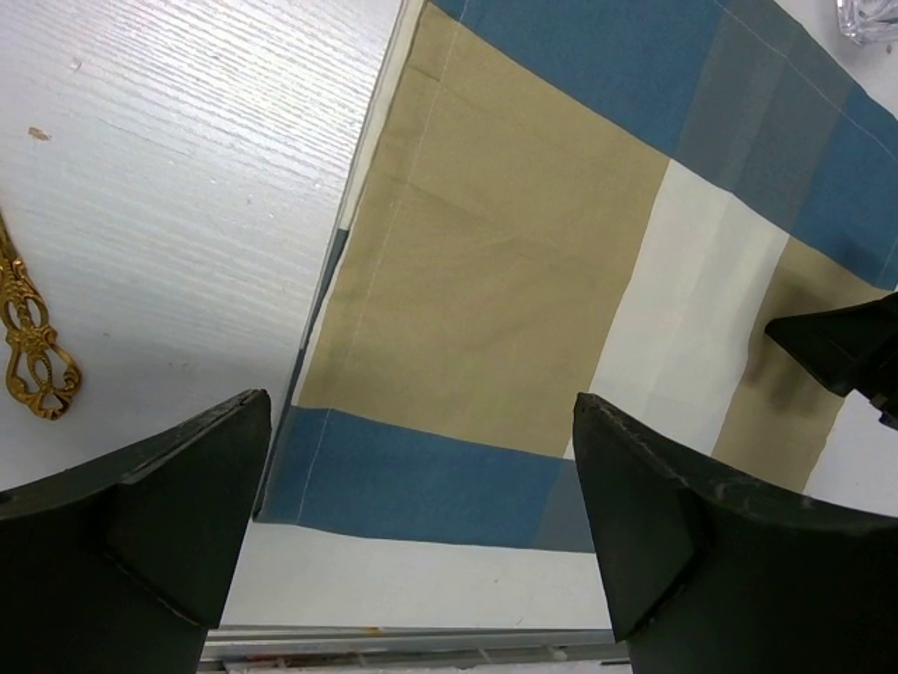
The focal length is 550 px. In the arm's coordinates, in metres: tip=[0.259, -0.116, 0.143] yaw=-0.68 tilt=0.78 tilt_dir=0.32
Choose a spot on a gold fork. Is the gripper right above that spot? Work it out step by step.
Gold fork: pixel (30, 330)
Spot straight below the gripper: (301, 317)
Gap right in the image ≈ -0.107 m
Gap up in the image ≈ 0.005 m (measured parallel to the ground, though from here the point appears below the landing spot)
Image right, in the arm's axes = (cos(yaw), sin(yaw)) = (cos(-0.68), sin(-0.68)) = (0.778, -0.629)
Image up, in the arm's axes = (-sin(yaw), cos(yaw)) = (0.629, 0.778)
Move = gap right × image right + gap up × image up = -0.107 × (0.778, -0.629) + 0.005 × (0.629, 0.778) = (-0.080, 0.071) m
Goal = tip + move = (0.259, -0.116) + (-0.080, 0.071) = (0.179, -0.045) m
Length of the move = √((-0.080)² + 0.071²) = 0.107 m
Lined up (within 0.02 m)? 0.107 ≥ 0.02, so no
